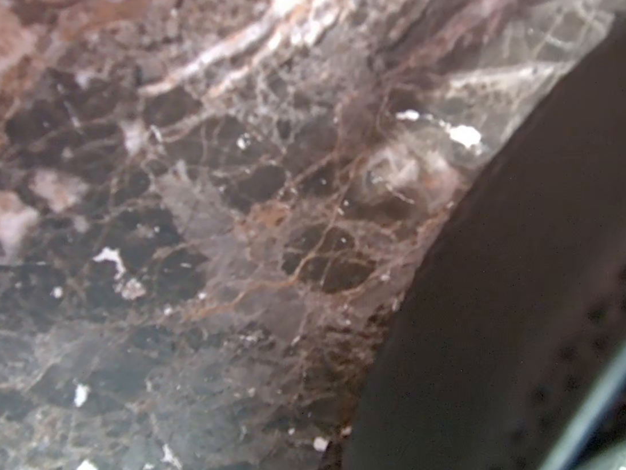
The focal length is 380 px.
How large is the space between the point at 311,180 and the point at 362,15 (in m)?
0.029

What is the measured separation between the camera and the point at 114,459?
0.324 feet

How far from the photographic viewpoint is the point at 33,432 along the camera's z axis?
0.100 m

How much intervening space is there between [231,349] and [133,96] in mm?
50

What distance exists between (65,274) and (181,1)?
5.6cm

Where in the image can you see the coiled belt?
(572, 263)

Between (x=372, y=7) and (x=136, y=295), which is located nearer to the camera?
(x=372, y=7)

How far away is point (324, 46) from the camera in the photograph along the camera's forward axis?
0.071 m

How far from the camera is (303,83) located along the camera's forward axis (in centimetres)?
7.3

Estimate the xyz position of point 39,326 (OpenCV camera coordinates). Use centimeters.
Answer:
(-5.8, 1.9, 9.3)

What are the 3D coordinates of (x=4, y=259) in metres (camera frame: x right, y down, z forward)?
(-0.062, 0.005, 0.090)

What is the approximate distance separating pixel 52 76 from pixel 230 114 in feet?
0.107

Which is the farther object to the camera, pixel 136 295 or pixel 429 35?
pixel 136 295

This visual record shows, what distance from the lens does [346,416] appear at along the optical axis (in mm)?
86

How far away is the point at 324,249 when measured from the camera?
79 mm

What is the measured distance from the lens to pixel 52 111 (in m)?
0.081

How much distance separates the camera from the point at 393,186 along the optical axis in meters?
0.074

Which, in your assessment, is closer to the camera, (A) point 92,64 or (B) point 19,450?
(A) point 92,64
